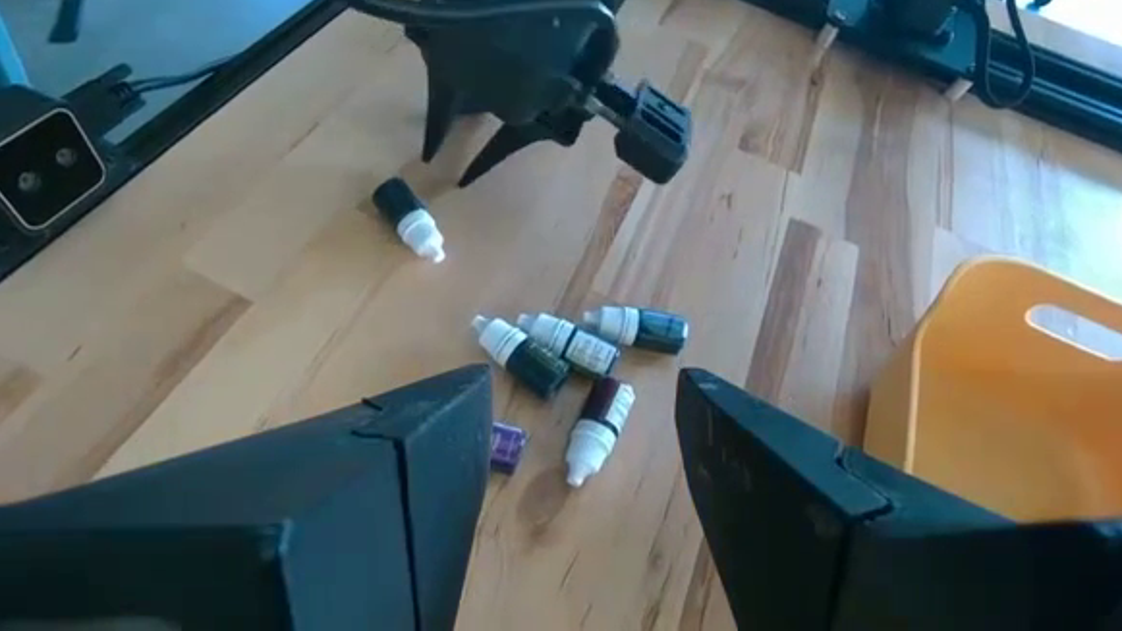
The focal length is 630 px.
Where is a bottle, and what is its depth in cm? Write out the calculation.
Location: (580, 348)
Endpoints: (520, 316), (610, 366)
Apparent size = sqrt((610 - 520)^2 + (366 - 316)^2) = 103 px
Actual size ≈ 4.7 cm
Distance from the camera = focal length * actual size / apparent size = 630 * 4.7 / 103 = 28.7 cm
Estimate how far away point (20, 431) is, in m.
0.24
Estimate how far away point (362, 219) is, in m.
0.32
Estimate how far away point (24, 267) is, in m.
0.28
